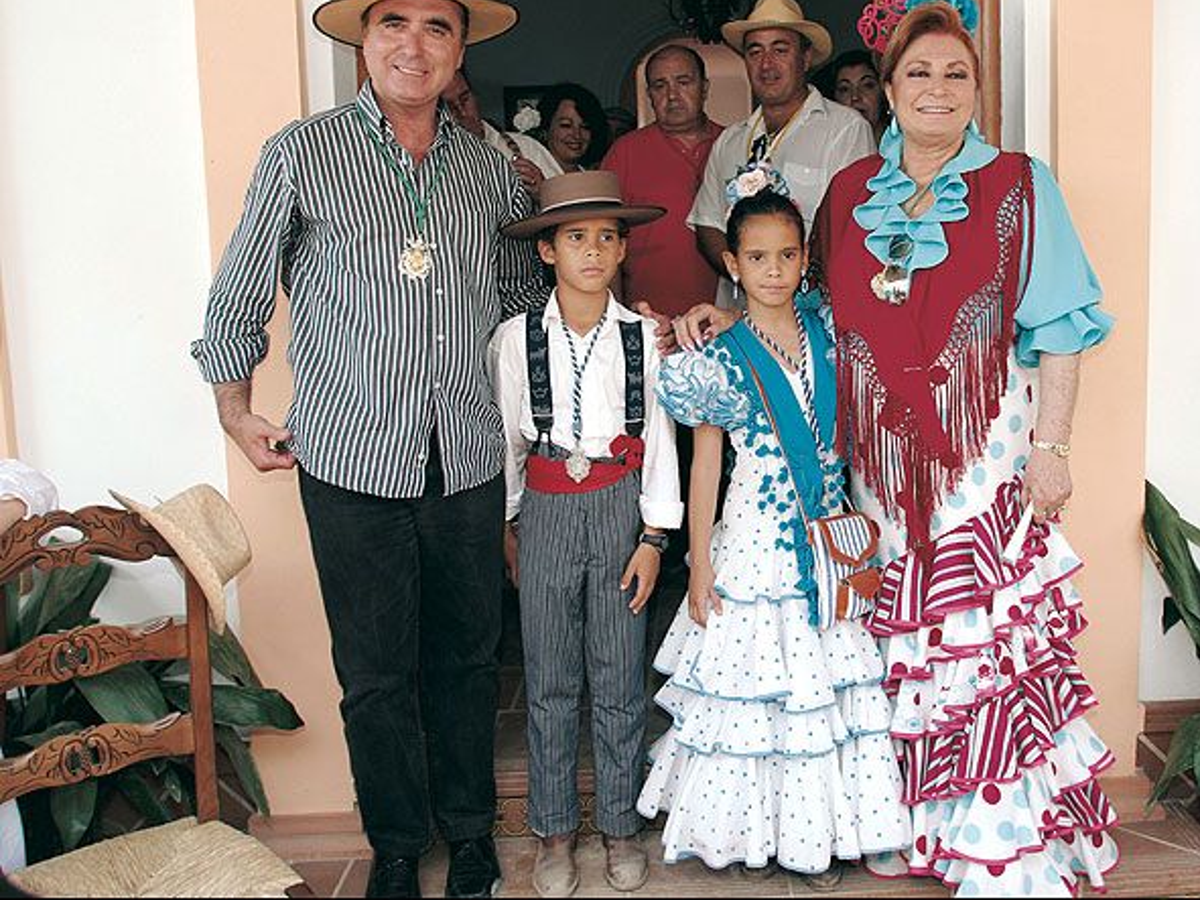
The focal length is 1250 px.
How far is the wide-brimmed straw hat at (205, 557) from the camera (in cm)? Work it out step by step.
Edges: (112, 491), (220, 633)
True span: about 35.8 cm
Apparent span = sqrt((220 - 112)^2 + (633 - 491)^2) = 178 px
Distance from the camera = focal length * true span / apparent span = 1250 * 35.8 / 178 = 251.4 cm
